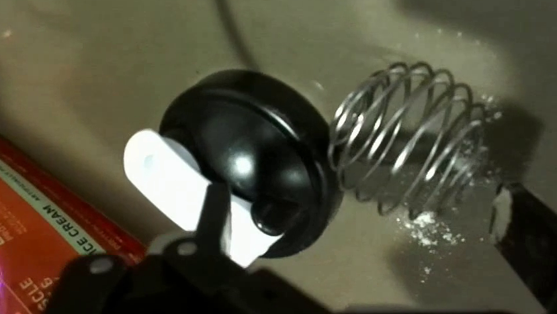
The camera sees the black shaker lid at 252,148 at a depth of 8.3 in.
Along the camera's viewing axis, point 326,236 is 10.0 in out.
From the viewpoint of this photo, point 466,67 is 7.1 in away.
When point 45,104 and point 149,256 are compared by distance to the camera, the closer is point 149,256.
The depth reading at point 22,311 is 10.3 in.
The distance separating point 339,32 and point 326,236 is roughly 4.3 in.
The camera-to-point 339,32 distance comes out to 7.7 in.
